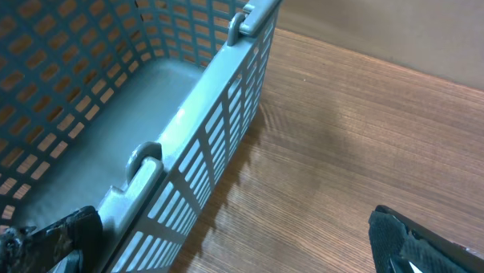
[request] how far to the basket at column 93, row 47 from the fingertips
Answer in m. Format: JSON
[reply] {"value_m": 0.383}
